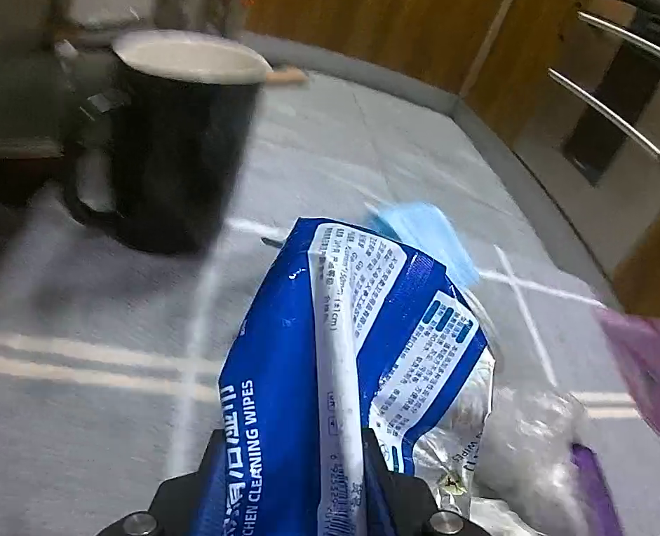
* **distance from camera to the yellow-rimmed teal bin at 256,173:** Can't see any yellow-rimmed teal bin
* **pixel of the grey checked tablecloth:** 18,429
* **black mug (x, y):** 181,141
